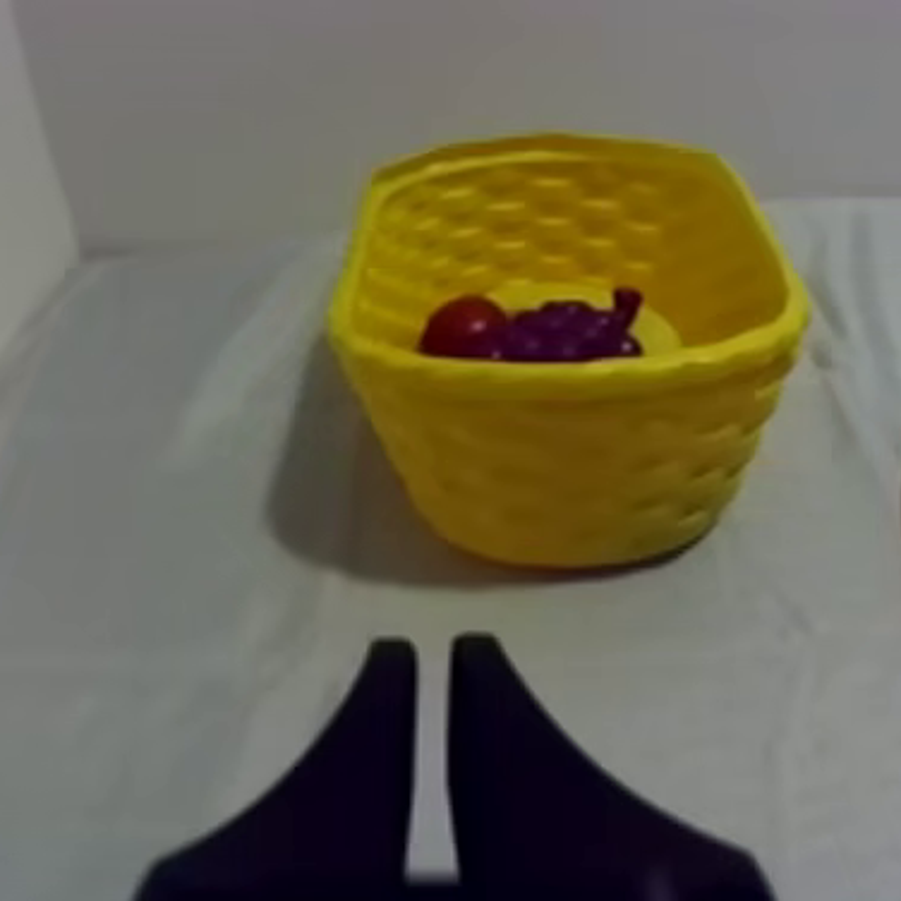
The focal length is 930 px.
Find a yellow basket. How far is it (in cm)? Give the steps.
Location: (561, 468)
Opposite edges: (330, 333), (788, 370)
Size in the image = sqrt((788 - 330)^2 + (370 - 333)^2) = 459 px
Actual size: about 17.6 cm
Depth = focal length * actual size / size in the image = 930 * 17.6 / 459 = 35.7 cm
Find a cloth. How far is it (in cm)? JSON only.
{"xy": [85, 600], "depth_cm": 41.9}
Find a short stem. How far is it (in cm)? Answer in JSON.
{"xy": [631, 303], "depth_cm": 46.5}
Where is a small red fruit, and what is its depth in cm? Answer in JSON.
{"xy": [461, 327], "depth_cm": 47.2}
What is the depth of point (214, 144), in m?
0.67
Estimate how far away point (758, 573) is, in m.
0.38
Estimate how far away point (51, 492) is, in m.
0.49
